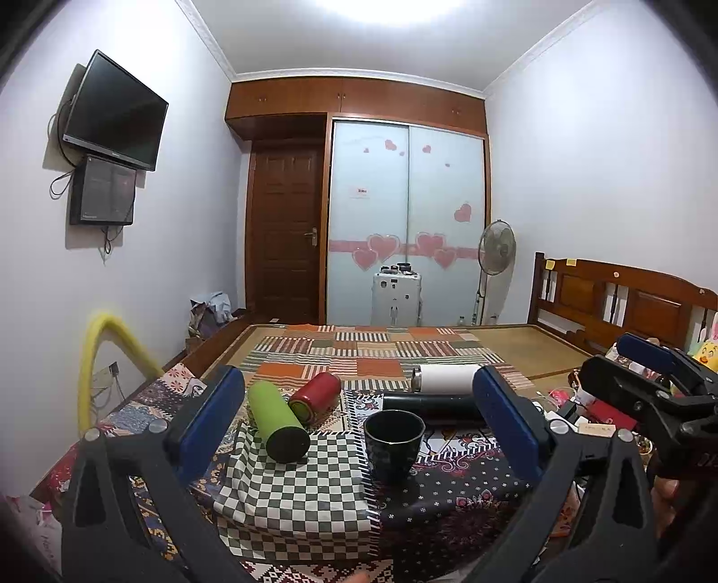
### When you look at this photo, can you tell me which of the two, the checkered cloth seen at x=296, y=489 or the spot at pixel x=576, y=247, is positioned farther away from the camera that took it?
The spot at pixel x=576, y=247

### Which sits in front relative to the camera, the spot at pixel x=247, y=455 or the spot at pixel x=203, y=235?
The spot at pixel x=247, y=455

